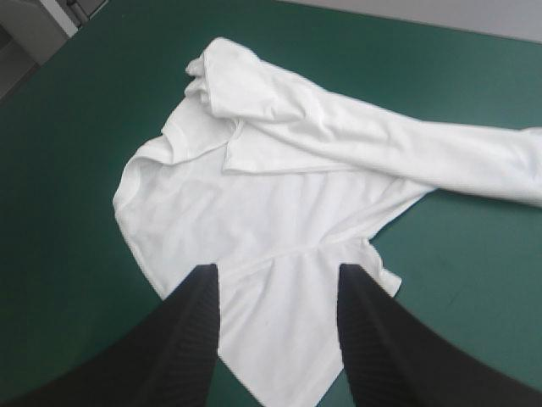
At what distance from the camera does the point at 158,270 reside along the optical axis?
1.700 ft

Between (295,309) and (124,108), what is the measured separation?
0.452 m

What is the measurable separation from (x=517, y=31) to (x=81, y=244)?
680 mm

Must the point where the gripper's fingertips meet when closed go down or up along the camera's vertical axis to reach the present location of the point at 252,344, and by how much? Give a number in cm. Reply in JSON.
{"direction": "down", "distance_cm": 13.8}

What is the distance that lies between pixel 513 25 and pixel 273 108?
0.369m

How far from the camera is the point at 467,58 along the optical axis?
1.943 ft

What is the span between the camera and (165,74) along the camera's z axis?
0.729m

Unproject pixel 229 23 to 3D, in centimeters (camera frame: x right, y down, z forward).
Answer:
(-7.5, -29.3, 76.7)

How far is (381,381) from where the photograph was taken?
0.079 meters

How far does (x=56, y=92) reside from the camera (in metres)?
0.772

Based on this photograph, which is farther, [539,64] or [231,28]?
[231,28]

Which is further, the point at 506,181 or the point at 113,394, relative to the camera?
the point at 506,181

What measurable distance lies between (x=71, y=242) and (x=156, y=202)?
0.429ft

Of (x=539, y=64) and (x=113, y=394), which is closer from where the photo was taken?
(x=113, y=394)

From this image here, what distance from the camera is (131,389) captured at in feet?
0.207

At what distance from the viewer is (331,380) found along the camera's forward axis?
41.1cm

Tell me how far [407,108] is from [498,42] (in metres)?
0.166

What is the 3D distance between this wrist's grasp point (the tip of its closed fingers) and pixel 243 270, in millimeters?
376

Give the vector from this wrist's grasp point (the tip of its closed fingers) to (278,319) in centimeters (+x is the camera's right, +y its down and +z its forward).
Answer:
(0.7, 11.4, 33.0)

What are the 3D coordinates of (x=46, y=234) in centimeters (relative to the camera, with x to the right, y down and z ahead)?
(-31.8, 7.2, 59.9)

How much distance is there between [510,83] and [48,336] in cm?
66.6

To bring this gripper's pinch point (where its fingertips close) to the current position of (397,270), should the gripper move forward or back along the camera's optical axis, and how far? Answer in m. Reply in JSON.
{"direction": "forward", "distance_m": 0.332}

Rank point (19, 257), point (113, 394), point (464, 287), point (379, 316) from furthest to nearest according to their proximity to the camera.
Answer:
point (19, 257), point (464, 287), point (379, 316), point (113, 394)

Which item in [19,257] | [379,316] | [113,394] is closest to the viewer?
[113,394]

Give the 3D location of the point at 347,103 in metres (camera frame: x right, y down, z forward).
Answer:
(0.108, -0.113, 0.584)

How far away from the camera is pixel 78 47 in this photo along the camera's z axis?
0.835 metres

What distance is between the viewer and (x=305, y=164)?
549 millimetres
